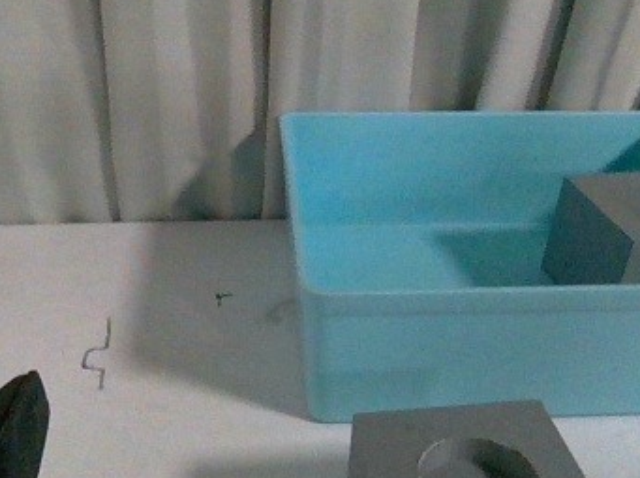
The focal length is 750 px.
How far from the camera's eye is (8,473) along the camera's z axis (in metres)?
0.086

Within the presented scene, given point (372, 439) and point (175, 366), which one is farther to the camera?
point (175, 366)

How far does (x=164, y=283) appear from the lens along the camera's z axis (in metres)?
0.554

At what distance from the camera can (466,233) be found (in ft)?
2.084

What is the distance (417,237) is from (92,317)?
26.9 cm

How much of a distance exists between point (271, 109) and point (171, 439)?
0.867 ft

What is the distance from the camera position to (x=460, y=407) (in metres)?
0.348

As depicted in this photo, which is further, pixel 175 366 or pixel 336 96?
pixel 336 96

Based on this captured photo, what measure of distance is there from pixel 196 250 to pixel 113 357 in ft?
0.447

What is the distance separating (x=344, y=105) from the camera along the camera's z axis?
58.3cm

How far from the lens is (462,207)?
25.04 inches

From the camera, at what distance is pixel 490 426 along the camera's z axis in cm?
34.0

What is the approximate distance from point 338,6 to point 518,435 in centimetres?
32.3

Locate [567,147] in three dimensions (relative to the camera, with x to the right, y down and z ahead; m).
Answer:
(0.199, -0.074, 0.619)

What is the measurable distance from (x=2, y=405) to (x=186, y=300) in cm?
45.4

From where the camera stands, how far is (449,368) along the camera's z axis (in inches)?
16.60

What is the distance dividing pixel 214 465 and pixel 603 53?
42.5 cm

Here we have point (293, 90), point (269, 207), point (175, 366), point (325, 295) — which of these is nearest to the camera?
point (325, 295)

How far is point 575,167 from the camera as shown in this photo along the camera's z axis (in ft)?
2.068

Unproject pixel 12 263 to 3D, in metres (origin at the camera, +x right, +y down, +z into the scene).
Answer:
(-0.240, 0.019, 0.568)

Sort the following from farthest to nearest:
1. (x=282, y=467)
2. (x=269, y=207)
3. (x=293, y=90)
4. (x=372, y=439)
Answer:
(x=269, y=207), (x=293, y=90), (x=282, y=467), (x=372, y=439)

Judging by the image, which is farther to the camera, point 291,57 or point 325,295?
point 291,57

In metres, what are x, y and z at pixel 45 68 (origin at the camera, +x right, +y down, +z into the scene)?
(-0.202, -0.126, 0.536)
